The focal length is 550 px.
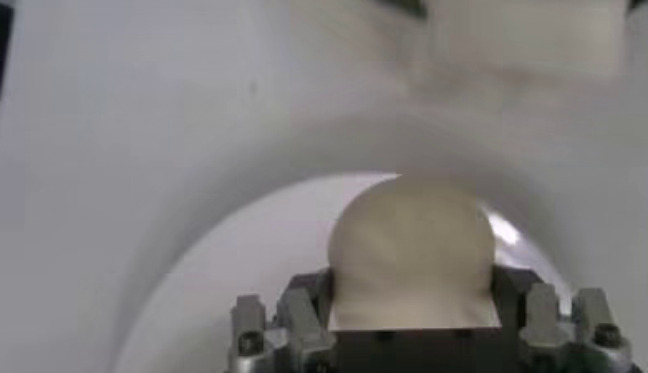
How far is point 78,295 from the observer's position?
0.37 metres

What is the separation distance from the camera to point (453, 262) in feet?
0.75

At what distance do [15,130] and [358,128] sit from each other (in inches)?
8.93

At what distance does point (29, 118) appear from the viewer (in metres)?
0.39

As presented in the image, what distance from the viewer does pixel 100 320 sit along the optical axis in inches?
14.60

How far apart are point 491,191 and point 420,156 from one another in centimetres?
5.9

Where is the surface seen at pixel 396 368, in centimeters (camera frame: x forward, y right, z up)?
(15.2, 2.1, -5.1)

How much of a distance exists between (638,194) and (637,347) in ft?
0.38

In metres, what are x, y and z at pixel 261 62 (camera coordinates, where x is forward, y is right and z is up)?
(0.401, -0.044, 0.090)

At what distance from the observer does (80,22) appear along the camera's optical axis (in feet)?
1.31

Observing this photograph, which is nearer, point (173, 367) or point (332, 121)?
point (173, 367)

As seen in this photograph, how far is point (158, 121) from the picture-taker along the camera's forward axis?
1.285 ft

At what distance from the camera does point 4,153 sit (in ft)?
1.26

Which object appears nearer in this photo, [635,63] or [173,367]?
[173,367]

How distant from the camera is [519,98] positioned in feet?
1.33

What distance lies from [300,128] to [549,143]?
189 mm

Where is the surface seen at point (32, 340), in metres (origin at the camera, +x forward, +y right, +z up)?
(0.368, -0.178, -0.095)

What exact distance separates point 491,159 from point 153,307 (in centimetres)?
25.0

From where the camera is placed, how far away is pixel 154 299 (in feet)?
1.14

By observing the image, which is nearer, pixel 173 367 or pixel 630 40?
pixel 173 367

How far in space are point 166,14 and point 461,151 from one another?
0.23m
